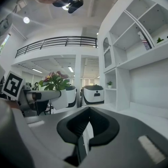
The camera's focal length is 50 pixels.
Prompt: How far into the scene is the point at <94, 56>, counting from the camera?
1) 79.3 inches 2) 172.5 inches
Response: 1) 79.3 inches

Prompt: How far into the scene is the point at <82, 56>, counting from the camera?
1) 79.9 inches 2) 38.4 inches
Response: 1) 79.9 inches

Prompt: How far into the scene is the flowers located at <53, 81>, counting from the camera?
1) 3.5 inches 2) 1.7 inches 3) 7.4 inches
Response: 3) 7.4 inches

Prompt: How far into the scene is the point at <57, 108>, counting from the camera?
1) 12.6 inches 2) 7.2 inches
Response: 2) 7.2 inches

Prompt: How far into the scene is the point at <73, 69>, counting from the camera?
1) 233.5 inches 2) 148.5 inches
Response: 2) 148.5 inches

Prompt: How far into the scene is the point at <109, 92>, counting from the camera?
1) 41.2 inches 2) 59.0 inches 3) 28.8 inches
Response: 3) 28.8 inches

